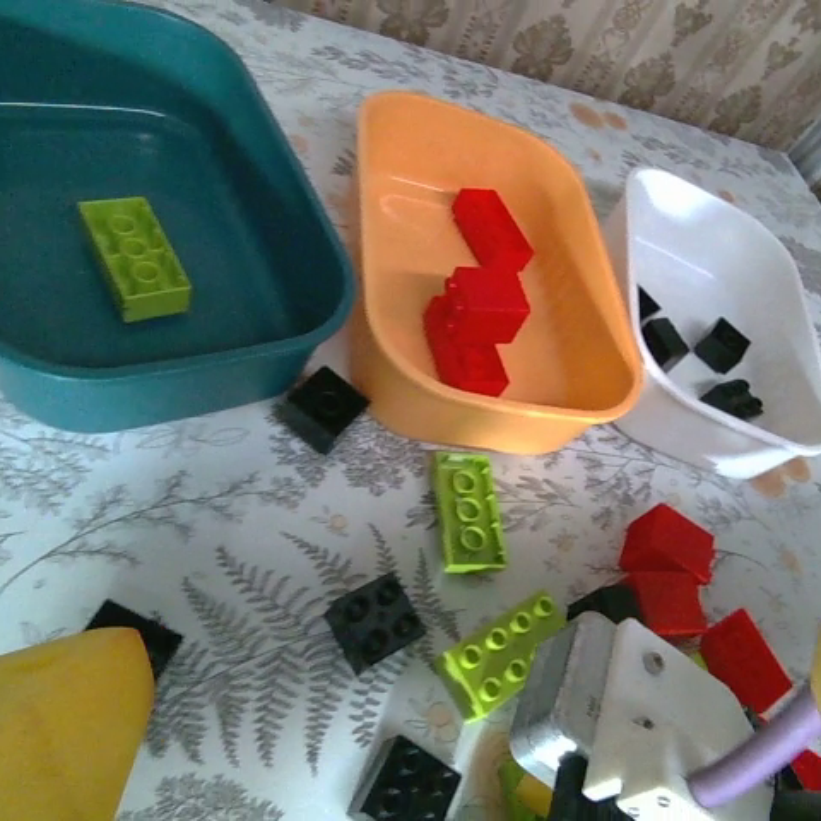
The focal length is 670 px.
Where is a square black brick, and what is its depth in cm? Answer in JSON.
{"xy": [322, 406], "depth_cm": 33.0}
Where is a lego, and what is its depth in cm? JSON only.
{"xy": [144, 274], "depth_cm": 33.0}
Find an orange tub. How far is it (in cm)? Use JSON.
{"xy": [573, 360], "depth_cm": 42.8}
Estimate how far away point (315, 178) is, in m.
0.45
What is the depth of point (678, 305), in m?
0.55
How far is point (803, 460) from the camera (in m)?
0.51
